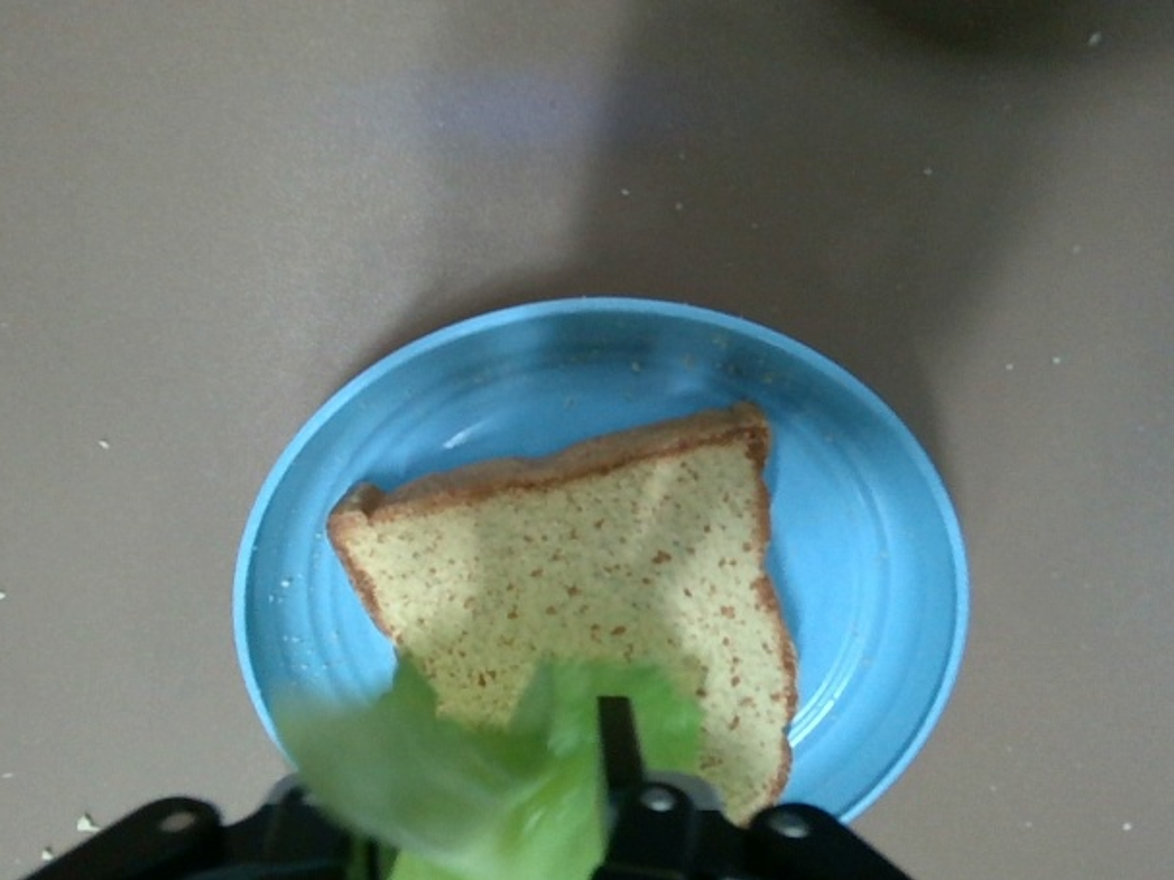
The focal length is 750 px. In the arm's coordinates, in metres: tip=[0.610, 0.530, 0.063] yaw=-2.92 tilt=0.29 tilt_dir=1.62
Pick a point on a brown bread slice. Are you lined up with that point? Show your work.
Brown bread slice: at (594, 590)
Going straight down, the gripper lands at: (510, 739)
Error right in the picture ≈ 0.018 m
Error up in the picture ≈ 0.013 m
Picture right, in the arm's axes = (cos(yaw), sin(yaw)) = (cos(-2.92), sin(-2.92)) = (-0.976, -0.220)
Picture up, in the arm's axes = (-sin(yaw), cos(yaw)) = (0.220, -0.976)
Move = error right × picture right + error up × picture up = 0.018 × (-0.976, -0.220) + 0.013 × (0.220, -0.976) = (-0.015, -0.017) m
Goal = tip + move = (0.610, 0.530) + (-0.015, -0.017) = (0.595, 0.513) m
Length of the move = √((-0.015)² + (-0.017)²) = 0.023 m
Lined up (within 0.02 m)? 0.023 ≥ 0.02, so no
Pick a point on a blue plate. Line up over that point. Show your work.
Blue plate: at (865, 503)
Going straight down, the gripper lands at: (510, 739)
Error right in the picture ≈ 0.092 m
Error up in the picture ≈ 0.031 m
Picture right, in the arm's axes = (cos(yaw), sin(yaw)) = (cos(-2.92), sin(-2.92)) = (-0.976, -0.220)
Picture up, in the arm's axes = (-sin(yaw), cos(yaw)) = (0.220, -0.976)
Move = error right × picture right + error up × picture up = 0.092 × (-0.976, -0.220) + 0.031 × (0.220, -0.976) = (-0.083, -0.050) m
Goal = tip + move = (0.610, 0.530) + (-0.083, -0.050) = (0.527, 0.480) m
Length of the move = √((-0.083)² + (-0.050)²) = 0.097 m
Lined up to begin with (within 0.02 m)? 0.097 ≥ 0.02, so no
